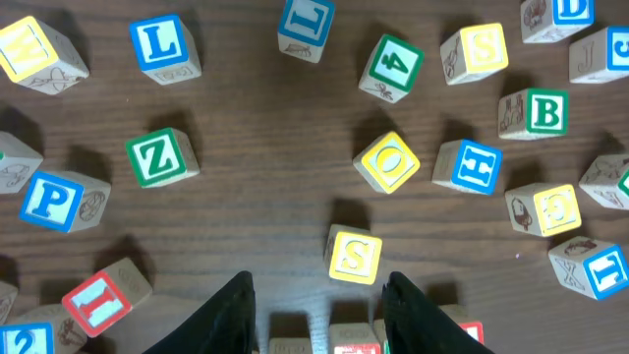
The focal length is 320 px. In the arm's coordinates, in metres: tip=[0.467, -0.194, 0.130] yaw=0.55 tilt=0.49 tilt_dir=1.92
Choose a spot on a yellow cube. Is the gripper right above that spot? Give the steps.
Yellow cube: at (387, 162)
Where the gripper would land: (295, 228)
Gap right in the image ≈ 0.057 m
Gap up in the image ≈ 0.046 m
Image right, in the arm's axes = (cos(yaw), sin(yaw)) = (cos(0.55), sin(0.55)) = (0.853, 0.523)
Image up, in the arm's axes = (-sin(yaw), cos(yaw)) = (-0.523, 0.853)
Move = gap right · image right + gap up · image up = 0.057 · (0.853, 0.523) + 0.046 · (-0.523, 0.853) = (0.025, 0.069) m
Target = tip + move = (0.467, -0.194) + (0.025, 0.069) = (0.492, -0.125) m
Distance to move = √(0.025² + 0.069²) = 0.073 m
Lined up (within 0.02 m)? 0.073 ≥ 0.02, so no
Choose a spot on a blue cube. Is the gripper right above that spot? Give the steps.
Blue cube: at (309, 24)
Where the gripper would land: (295, 228)
Gap right in the image ≈ 0.006 m
Gap up in the image ≈ 0.132 m
Image right, in the arm's axes = (cos(yaw), sin(yaw)) = (cos(0.55), sin(0.55)) = (0.853, 0.523)
Image up, in the arm's axes = (-sin(yaw), cos(yaw)) = (-0.523, 0.853)
Move = gap right · image right + gap up · image up = 0.006 · (0.853, 0.523) + 0.132 · (-0.523, 0.853) = (-0.064, 0.116) m
Target = tip + move = (0.467, -0.194) + (-0.064, 0.116) = (0.403, -0.078) m
Distance to move = √((-0.064)² + 0.116²) = 0.132 m
Lined up (within 0.02 m)? 0.132 ≥ 0.02, so no
